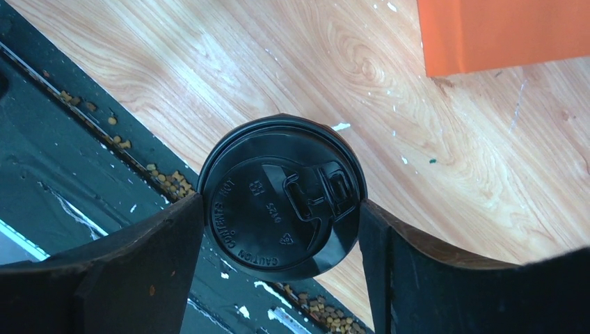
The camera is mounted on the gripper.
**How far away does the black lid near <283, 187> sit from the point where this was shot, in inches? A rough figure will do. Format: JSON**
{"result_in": 6}

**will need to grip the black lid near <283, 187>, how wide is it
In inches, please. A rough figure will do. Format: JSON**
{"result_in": 3}

